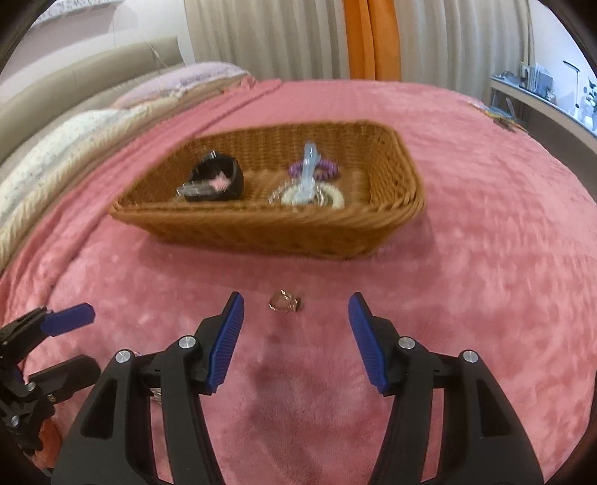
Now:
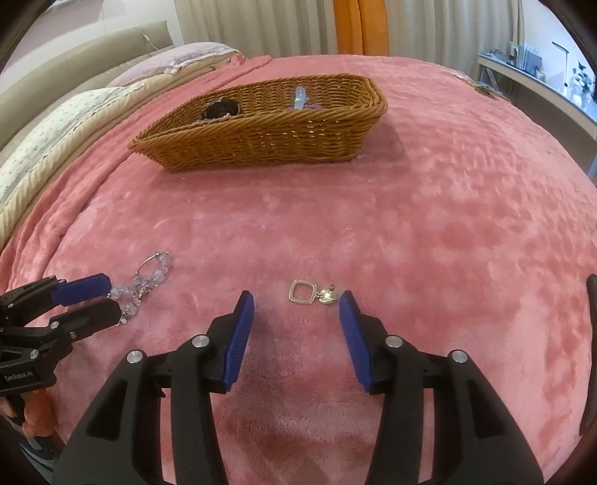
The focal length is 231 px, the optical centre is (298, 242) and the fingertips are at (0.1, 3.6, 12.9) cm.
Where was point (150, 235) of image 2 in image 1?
[135, 330]
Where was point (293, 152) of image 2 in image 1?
[298, 244]
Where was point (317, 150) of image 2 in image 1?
[328, 248]
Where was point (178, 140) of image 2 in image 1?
[162, 219]
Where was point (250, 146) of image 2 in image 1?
[247, 234]
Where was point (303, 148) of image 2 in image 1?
[311, 245]
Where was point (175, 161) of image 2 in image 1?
[162, 231]
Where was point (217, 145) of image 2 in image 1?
[205, 230]
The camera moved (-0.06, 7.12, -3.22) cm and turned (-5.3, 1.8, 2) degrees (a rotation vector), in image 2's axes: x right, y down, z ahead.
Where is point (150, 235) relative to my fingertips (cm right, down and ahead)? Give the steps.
Match in image 1: (135, 330)
Lens distortion: too large to triangulate
Depth by eye ≈ 18.0 cm
Right of the camera ≈ -13.6 cm
Down from the camera ≈ -0.7 cm
Offset = (right, down, depth) - fingertips = (-13.6, -0.7, 18.0) - (0.1, 3.6, 12.9) = (-13.7, -4.3, 5.1) cm
If I closed now, would that point be between the fingertips? no
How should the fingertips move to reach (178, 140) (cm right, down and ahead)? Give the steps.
Match in image 1: (162, 219)
Lens distortion: too large to triangulate
Depth by eye ≈ 18.5 cm
Right of the camera ≈ -11.5 cm
Down from the camera ≈ -9.8 cm
Offset = (right, down, depth) - fingertips = (-11.5, -9.8, 18.5) - (0.1, 3.6, 12.9) = (-11.6, -13.4, 5.6) cm
If I closed now, would that point be between the fingertips? no
